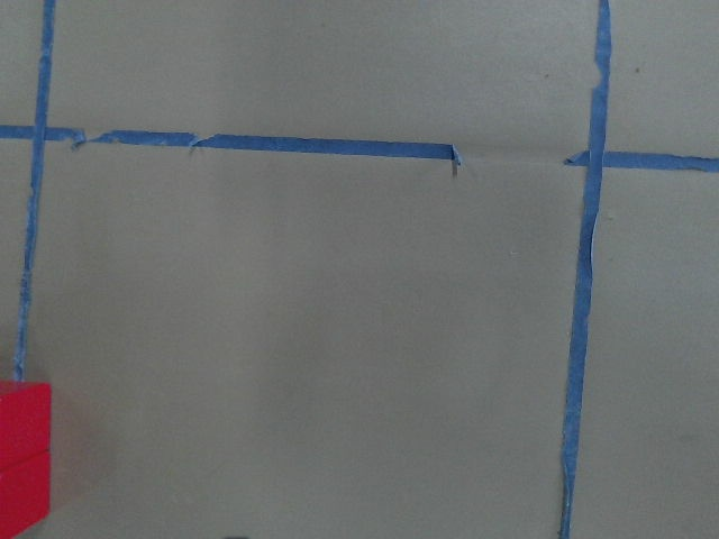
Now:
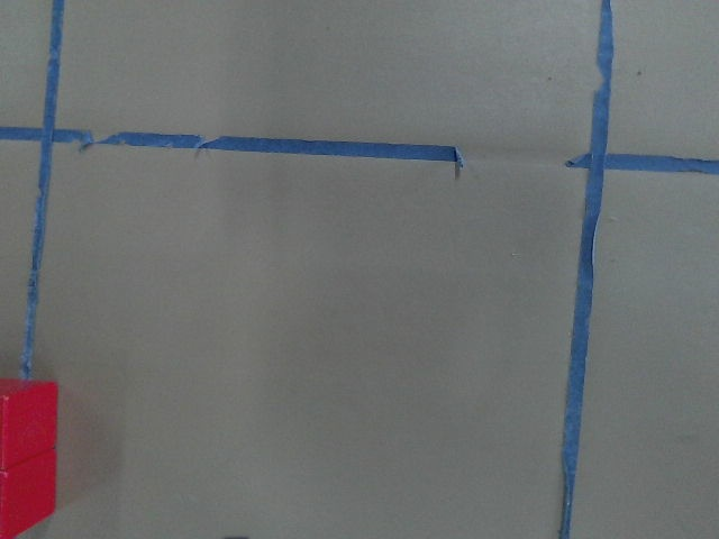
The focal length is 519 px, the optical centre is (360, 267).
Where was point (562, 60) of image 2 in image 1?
[560, 57]
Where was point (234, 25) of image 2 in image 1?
[228, 21]
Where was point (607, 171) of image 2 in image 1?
[605, 169]
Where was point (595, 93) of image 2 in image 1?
[594, 91]
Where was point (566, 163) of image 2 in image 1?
[565, 161]
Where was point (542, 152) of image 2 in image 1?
[540, 150]
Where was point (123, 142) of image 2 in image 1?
[116, 140]
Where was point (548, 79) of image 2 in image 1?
[546, 76]
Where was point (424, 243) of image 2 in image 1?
[421, 242]
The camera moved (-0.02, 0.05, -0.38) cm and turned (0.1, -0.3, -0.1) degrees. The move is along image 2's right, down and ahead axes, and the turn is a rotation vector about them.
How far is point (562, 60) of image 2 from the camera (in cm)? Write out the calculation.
Match in image 1: (560, 57)
Lens distortion: small
Corrected for the turn = (560, 57) rotated by (-0.1, 0.3, 0.1) degrees = (563, 58)
Shift in y = 58 - 60 = -2 px, too small to triangulate
Depth by eye ≈ 34.0 cm
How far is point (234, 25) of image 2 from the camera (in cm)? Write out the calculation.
Match in image 1: (228, 21)
Lens distortion: small
Corrected for the turn = (228, 21) rotated by (-0.1, 0.3, 0.1) degrees = (231, 22)
Shift in x = 231 - 234 = -3 px, too small to triangulate
Depth by eye ≈ 37.4 cm
